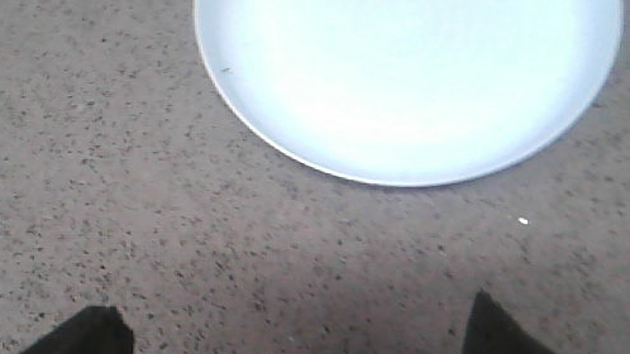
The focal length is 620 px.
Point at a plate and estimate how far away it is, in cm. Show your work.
Pixel: (394, 60)
Edge pixels: (204, 61), (612, 61)
Span in the image = 612 - 204 = 408 px
Actual span ≈ 17.2 cm
Distance = focal length · actual span / span in the image = 620 · 17.2 / 408 = 26.1 cm
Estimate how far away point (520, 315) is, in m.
0.24
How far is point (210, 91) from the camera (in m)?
0.29
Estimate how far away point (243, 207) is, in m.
0.27
